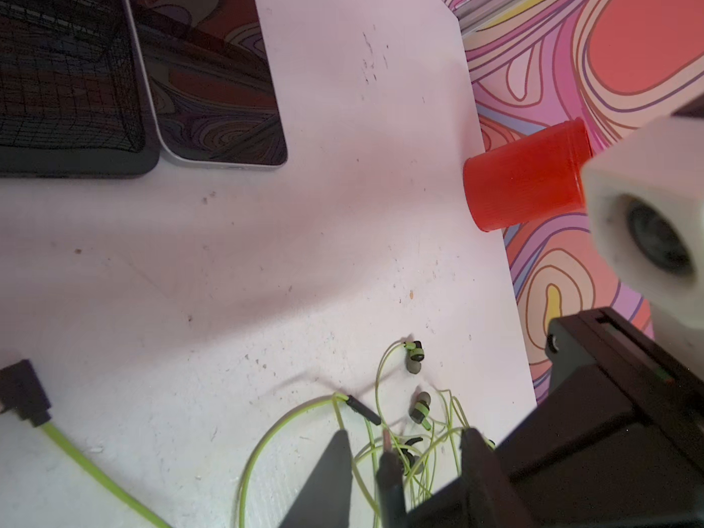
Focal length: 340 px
depth at point (281, 452): 19 centimeters
point (281, 452) ↔ point (369, 418) distance: 7 centimeters
distance between point (486, 78) and point (462, 482): 65 centimeters
depth of point (486, 78): 58 centimeters
